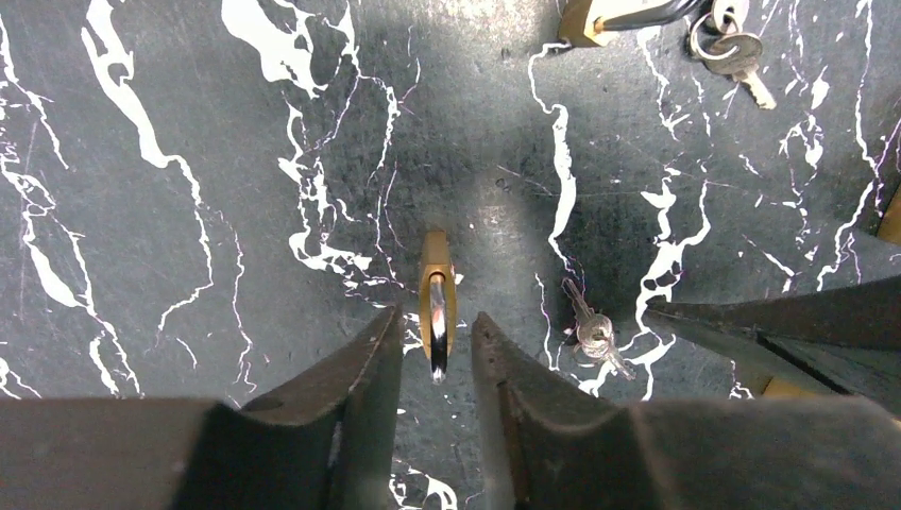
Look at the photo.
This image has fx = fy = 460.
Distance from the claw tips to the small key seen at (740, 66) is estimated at 128mm.
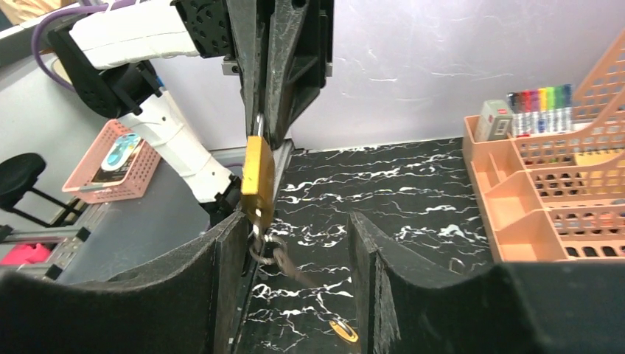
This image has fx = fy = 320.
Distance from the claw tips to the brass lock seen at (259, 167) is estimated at 29mm.
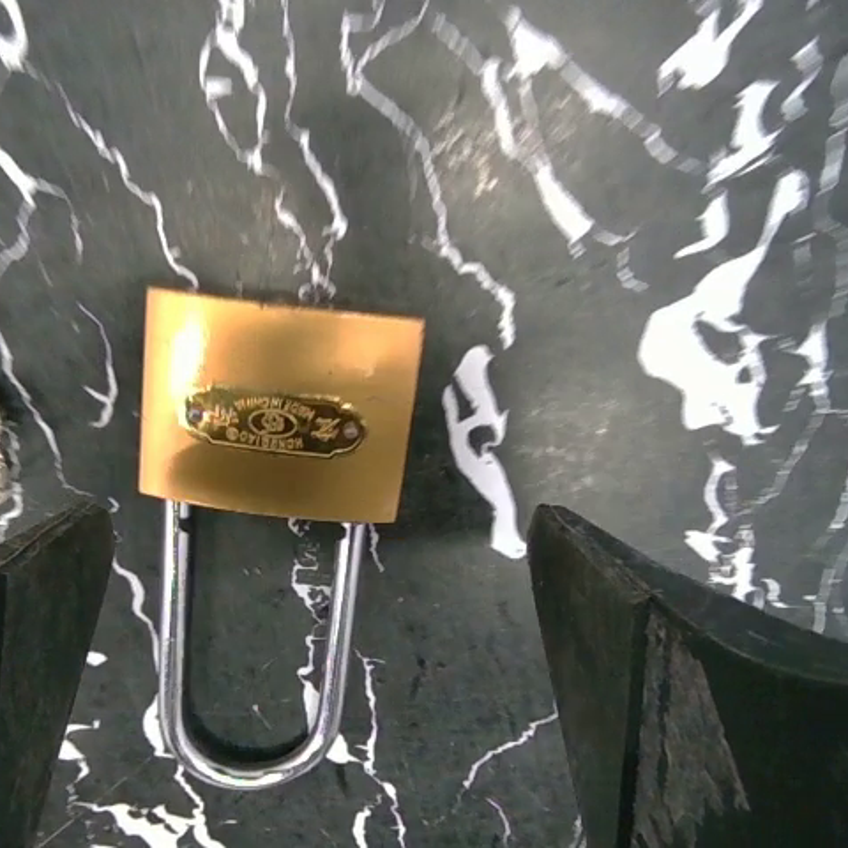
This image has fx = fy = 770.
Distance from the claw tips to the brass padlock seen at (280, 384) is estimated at 29mm.
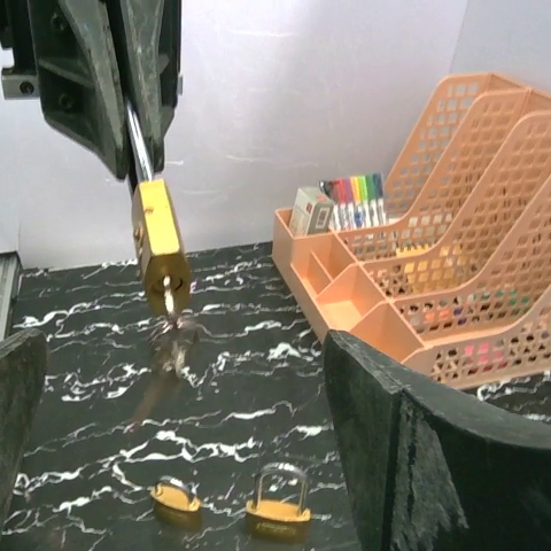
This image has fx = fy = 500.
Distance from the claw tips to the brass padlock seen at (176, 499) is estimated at 357mm.
